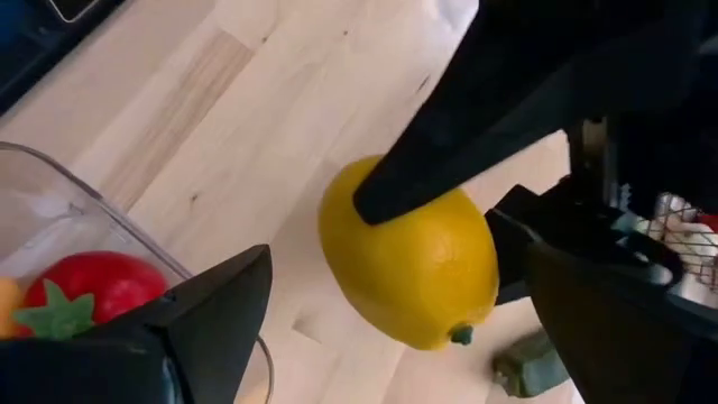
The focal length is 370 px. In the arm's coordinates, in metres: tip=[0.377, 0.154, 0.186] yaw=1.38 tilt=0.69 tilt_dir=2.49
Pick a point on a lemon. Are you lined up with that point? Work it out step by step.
Lemon: pixel (410, 258)
Going straight down, the gripper lands at: (394, 264)
Error right in the image ≈ -0.001 m
Error up in the image ≈ 0.001 m
Image right, in the arm's axes = (cos(yaw), sin(yaw)) = (cos(1.38), sin(1.38)) = (0.190, 0.982)
Image up, in the arm's axes = (-sin(yaw), cos(yaw)) = (-0.982, 0.190)
Move = error right · image right + error up · image up = -0.001 · (0.190, 0.982) + 0.001 · (-0.982, 0.190) = (-0.001, -0.001) m
Target = tip + move = (0.377, 0.154) + (-0.001, -0.001) = (0.376, 0.153) m
Distance to move = √((-0.001)² + (-0.001)²) = 0.001 m
Lined up (within 0.02 m)? 0.001 < 0.02, so yes
